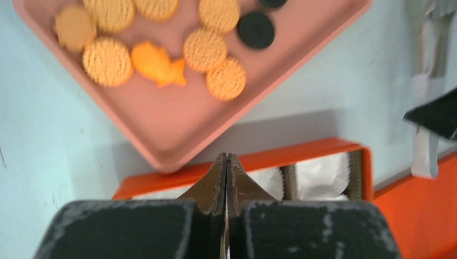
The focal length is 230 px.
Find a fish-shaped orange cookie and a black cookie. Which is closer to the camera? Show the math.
Fish-shaped orange cookie: pixel (151, 61), depth ≈ 25.0 cm
Black cookie: pixel (254, 27), depth ≈ 27.6 cm
Compare the depths: 25.0 < 27.6
Answer: fish-shaped orange cookie
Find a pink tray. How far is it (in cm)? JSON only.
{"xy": [172, 118], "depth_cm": 28.0}
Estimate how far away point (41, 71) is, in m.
0.250
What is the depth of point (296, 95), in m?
0.325
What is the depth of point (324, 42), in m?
0.286
